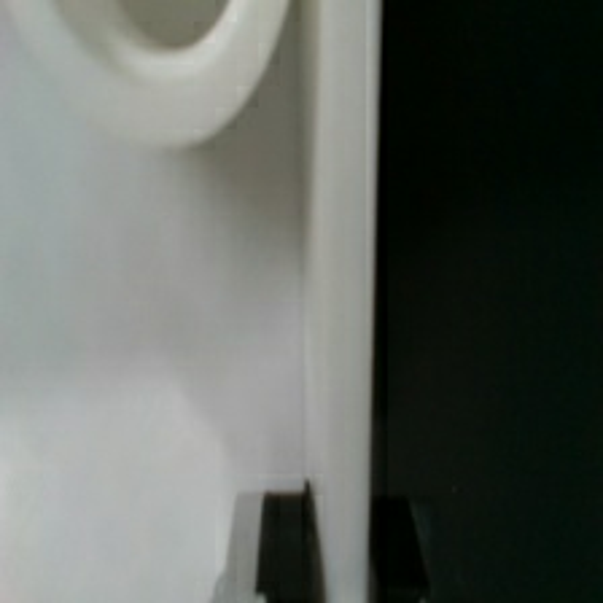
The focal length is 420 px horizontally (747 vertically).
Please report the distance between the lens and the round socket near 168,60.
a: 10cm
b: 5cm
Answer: b
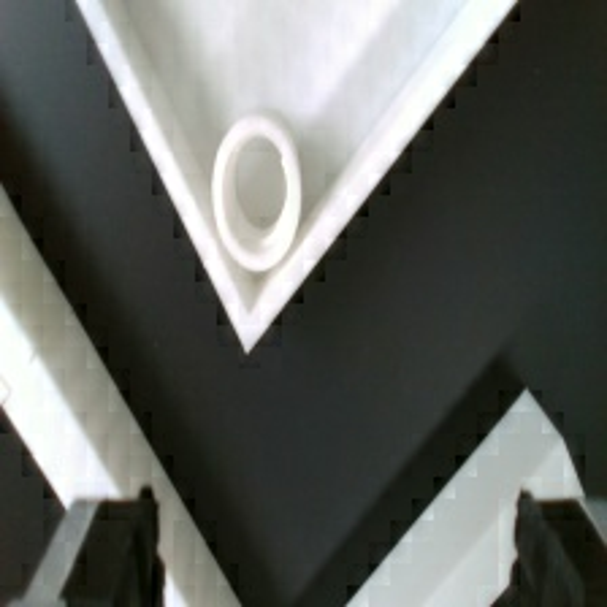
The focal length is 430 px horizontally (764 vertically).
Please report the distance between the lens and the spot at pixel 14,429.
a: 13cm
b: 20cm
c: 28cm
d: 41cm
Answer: b
